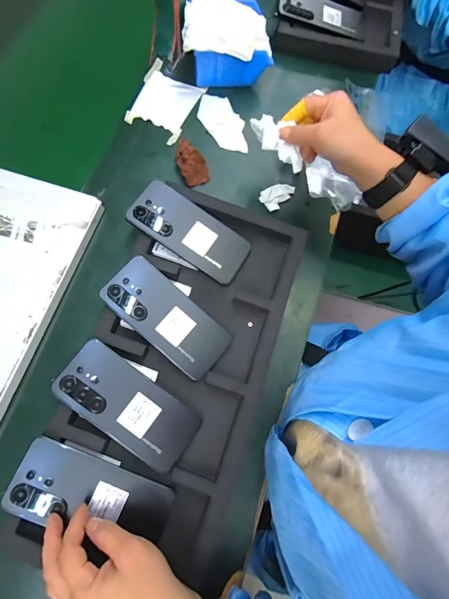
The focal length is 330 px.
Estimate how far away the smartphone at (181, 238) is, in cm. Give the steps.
Edge pixels: (138, 197), (239, 269)
Physical span parallel to the image plane ≈ 17.2 cm
Span in pixels = √((239 − 138)² + (269 − 197)²) = 124 px
Depth = focal length × physical span ÷ span in pixels = 330 × 17.2 ÷ 124 = 45.8 cm
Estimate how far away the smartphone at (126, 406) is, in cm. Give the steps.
Edge pixels: (68, 363), (184, 451)
Physical span parallel to the image plane ≈ 17.0 cm
Span in pixels = √((184 − 68)² + (451 − 363)²) = 146 px
Depth = focal length × physical span ÷ span in pixels = 330 × 17.0 ÷ 146 = 38.4 cm
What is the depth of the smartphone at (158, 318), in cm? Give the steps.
Edge pixels: (116, 273), (216, 363)
Physical span parallel to the image plane ≈ 17.0 cm
Span in pixels = √((216 − 116)² + (363 − 273)²) = 135 px
Depth = focal length × physical span ÷ span in pixels = 330 × 17.0 ÷ 135 = 41.6 cm
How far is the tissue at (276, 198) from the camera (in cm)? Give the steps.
Edge pixels: (267, 211), (293, 186)
Physical span parallel to the image plane ≈ 5.5 cm
Span in pixels = √((293 − 267)² + (211 − 186)²) = 36 px
Depth = focal length × physical span ÷ span in pixels = 330 × 5.5 ÷ 36 = 50.4 cm
